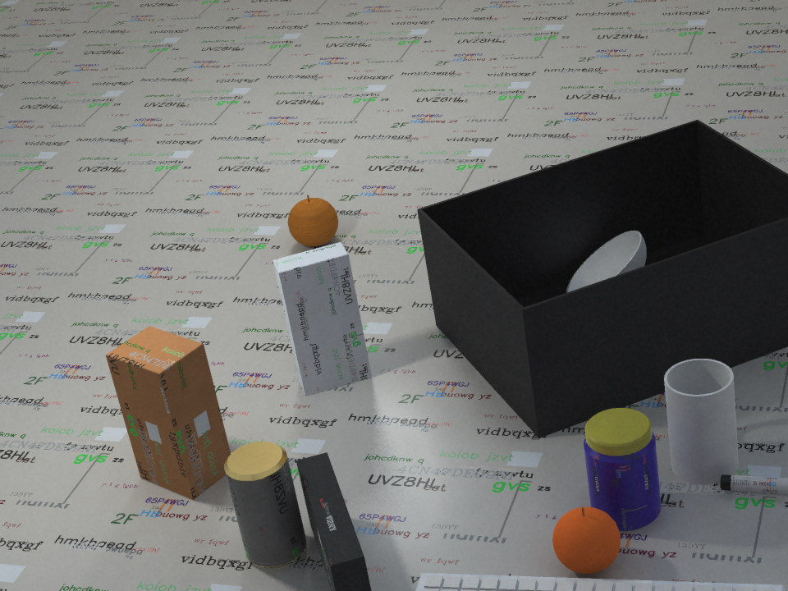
Can you tell me whether the box at (322,318) or the can at (265,504) is closer to the camera? Tell me briefly.
The can is closer to the camera.
So how far away from us is the mug at (702,420) in this picture? Tell me briefly.
About 1.64 metres.
How far from the camera would you say the jar at (623,467) is? Tell me briefly.
About 1.59 metres.
Depth to the surface at (513,241), please. Tell me briefly.
I'd estimate 2.04 metres.
depth from camera for the surface at (288,364)
Tell me briefly.
The depth is 2.03 metres.
Is the surface at (529,163) nearer the camera than the surface at (203,368) is? Answer yes or no.
no
Quick sanity check: the surface at (63,167) more than 4 metres out from the camera? Answer yes or no.
no
